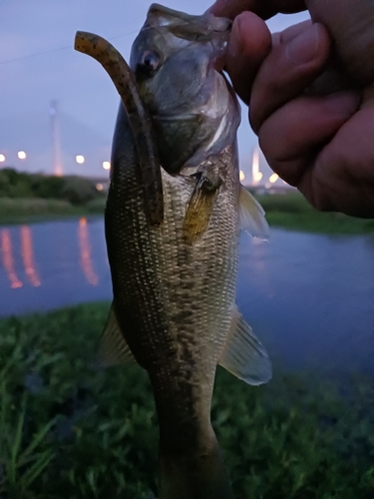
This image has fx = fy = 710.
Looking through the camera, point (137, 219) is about 38.3 cm away.
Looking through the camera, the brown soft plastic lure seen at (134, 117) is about 33.9 cm away.
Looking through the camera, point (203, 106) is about 37.5 cm away.
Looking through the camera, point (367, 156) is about 36.5 cm away.
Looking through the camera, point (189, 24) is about 37.4 cm away.
